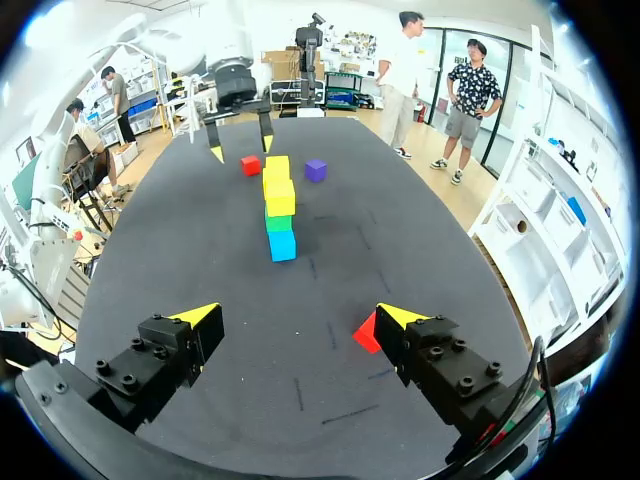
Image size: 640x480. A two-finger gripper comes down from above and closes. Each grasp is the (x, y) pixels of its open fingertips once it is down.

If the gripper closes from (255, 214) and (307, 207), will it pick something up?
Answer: Yes

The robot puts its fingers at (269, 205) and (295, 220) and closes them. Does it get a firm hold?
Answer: No

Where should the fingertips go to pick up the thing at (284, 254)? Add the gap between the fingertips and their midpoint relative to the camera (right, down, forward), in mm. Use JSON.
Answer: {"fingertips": [[258, 200], [300, 195]], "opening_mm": 53, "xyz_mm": [-34, -45, 259]}

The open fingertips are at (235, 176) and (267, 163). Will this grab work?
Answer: Yes

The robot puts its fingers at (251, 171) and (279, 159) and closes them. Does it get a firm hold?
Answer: No

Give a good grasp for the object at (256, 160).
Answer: [[239, 174], [262, 165]]

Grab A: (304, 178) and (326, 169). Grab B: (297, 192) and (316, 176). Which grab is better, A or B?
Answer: A

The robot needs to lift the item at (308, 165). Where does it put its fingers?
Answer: [[296, 171], [335, 177]]

